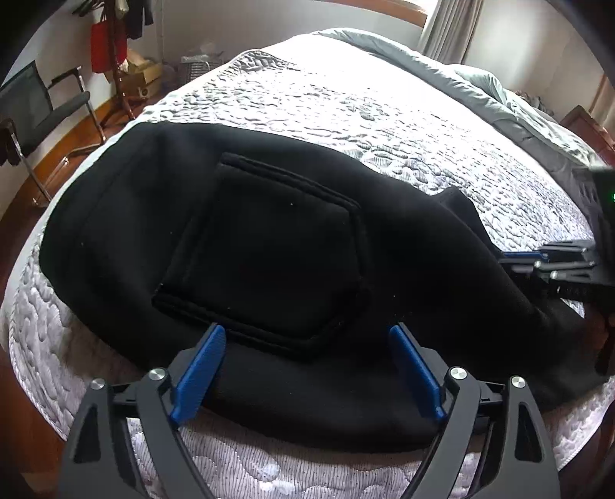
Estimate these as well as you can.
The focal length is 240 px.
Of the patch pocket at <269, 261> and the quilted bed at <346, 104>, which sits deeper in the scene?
The quilted bed is further.

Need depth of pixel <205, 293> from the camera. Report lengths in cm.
Roughly 11.3 cm.

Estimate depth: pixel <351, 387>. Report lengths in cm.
Estimated at 10.7 cm.

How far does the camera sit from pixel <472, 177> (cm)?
The camera is 27.8 cm from pixel <472, 177>.

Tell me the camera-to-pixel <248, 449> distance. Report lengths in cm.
Around 9.7 cm.

